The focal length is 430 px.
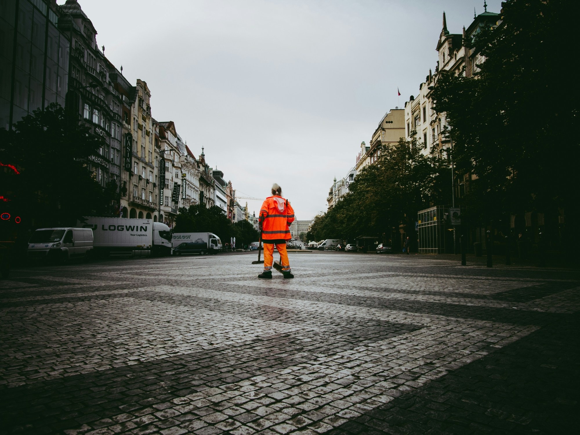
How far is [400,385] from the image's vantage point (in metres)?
2.73

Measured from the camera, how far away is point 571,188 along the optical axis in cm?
1545

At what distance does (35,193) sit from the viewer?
23891mm

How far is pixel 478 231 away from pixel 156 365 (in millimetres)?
41035

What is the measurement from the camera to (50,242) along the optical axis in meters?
21.5

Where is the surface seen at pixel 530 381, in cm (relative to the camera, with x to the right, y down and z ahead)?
(157, 107, 278)

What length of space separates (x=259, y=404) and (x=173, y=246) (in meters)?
46.1

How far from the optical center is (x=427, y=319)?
4.94m

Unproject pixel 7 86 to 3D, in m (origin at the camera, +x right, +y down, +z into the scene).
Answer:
(-17.63, -8.20, 26.55)

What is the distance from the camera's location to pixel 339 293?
7422mm

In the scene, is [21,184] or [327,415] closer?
[327,415]

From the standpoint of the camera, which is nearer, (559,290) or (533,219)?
(559,290)

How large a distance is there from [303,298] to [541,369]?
4.02 m

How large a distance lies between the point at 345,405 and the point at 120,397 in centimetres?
133

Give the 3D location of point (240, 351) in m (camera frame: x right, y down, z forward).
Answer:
(-0.41, 1.12, 3.56)

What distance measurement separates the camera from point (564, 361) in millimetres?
3229

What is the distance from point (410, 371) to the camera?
3.01m

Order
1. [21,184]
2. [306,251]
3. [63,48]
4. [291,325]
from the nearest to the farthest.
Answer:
1. [291,325]
2. [21,184]
3. [63,48]
4. [306,251]

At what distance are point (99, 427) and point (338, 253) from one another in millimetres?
44464

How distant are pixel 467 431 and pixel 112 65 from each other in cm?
6108

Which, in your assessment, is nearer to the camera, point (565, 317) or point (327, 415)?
point (327, 415)

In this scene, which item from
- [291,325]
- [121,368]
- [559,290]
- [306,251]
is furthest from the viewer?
[306,251]

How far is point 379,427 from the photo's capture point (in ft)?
7.02
